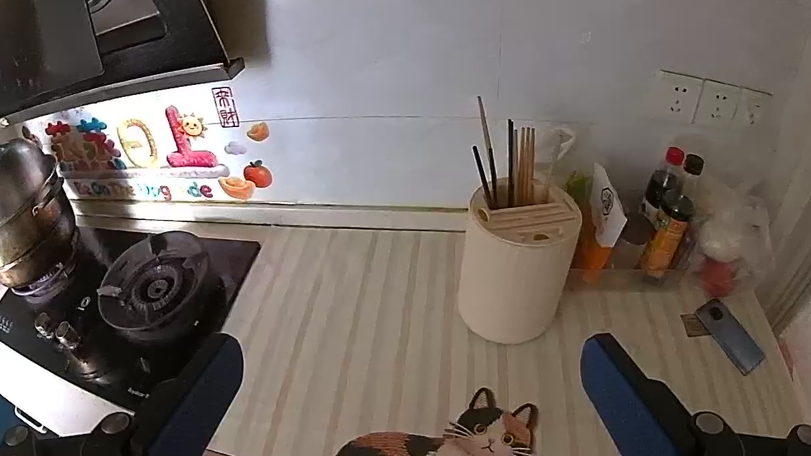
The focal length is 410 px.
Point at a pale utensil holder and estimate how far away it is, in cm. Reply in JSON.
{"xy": [519, 251], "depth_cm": 43.7}
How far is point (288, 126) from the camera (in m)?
0.632
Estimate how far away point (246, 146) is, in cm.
66.3
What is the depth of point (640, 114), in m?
0.553
